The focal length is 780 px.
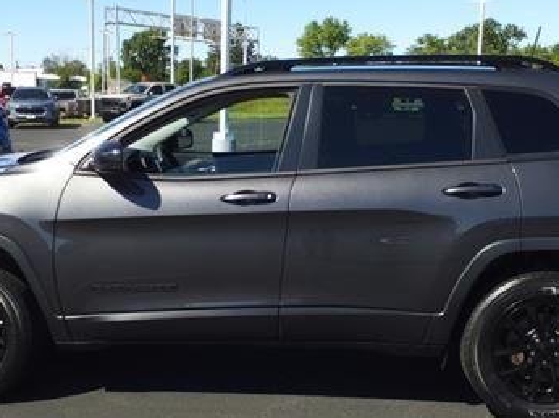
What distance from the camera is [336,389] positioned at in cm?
428

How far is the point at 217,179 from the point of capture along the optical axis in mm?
3799

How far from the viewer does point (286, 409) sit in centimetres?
404

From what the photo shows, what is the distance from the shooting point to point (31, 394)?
4197mm

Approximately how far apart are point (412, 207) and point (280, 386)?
1.31 metres

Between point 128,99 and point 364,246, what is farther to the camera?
point 128,99

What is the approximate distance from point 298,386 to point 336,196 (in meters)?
1.19

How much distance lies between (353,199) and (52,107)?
1161 inches

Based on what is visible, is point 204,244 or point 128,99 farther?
point 128,99

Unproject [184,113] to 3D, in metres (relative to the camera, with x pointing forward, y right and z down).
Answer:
(4.00, -0.49, -0.49)

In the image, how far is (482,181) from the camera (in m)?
3.72

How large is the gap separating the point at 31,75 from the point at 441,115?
6833 centimetres

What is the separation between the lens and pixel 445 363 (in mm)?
4004

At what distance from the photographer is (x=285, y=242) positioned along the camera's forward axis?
3743mm

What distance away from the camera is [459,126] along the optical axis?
383cm

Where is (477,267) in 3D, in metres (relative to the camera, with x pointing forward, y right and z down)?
(3.71, 0.92, 0.27)

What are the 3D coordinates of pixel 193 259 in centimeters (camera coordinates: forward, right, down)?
(378, -42, 24)

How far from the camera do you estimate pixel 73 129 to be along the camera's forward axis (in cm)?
3131

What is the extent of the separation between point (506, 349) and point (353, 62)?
1.65 metres

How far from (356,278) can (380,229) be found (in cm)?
26

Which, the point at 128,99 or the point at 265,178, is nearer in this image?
the point at 265,178
